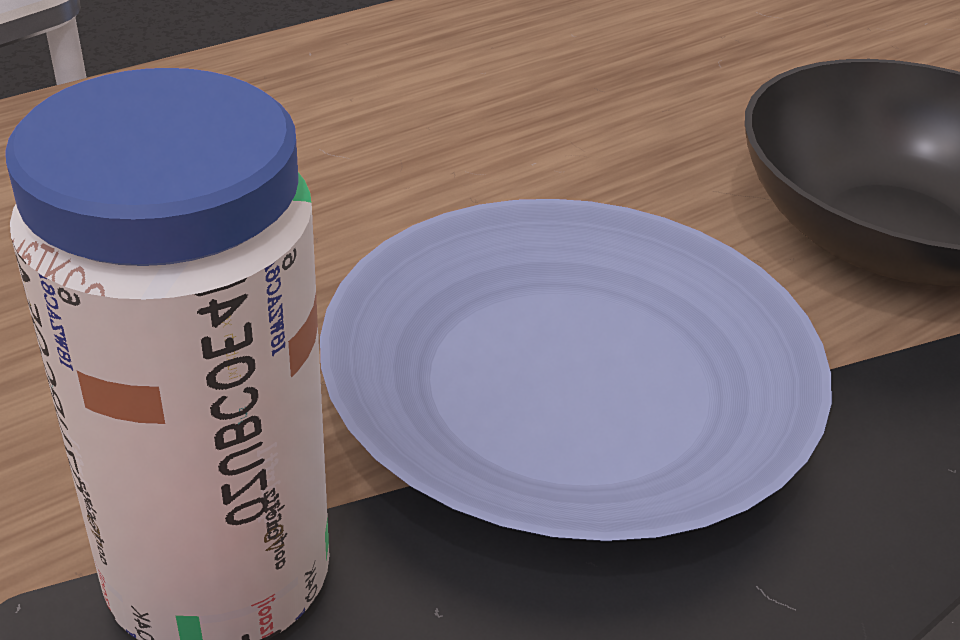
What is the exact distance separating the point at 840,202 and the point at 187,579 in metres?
0.341

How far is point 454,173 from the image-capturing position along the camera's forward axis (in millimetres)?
520

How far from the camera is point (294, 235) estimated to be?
0.830 feet

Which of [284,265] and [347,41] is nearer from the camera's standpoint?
[284,265]

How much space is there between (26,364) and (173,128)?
196 millimetres

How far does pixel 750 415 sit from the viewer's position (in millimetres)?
393

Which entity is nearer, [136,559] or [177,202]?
[177,202]

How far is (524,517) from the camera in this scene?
34.0 cm

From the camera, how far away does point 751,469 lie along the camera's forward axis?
36.4 centimetres

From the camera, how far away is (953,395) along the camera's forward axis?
422 millimetres

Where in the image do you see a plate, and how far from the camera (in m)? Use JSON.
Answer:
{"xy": [575, 369], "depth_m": 0.416}

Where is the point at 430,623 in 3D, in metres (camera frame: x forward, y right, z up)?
(0.334, -0.014, -0.088)

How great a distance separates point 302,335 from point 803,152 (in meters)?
0.325

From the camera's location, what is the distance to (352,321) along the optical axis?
40.6 centimetres

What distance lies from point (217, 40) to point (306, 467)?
5.911ft

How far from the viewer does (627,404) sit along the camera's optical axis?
403 millimetres

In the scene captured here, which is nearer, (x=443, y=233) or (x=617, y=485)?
(x=617, y=485)

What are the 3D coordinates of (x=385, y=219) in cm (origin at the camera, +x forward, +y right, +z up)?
(48.9, -4.0, 4.3)
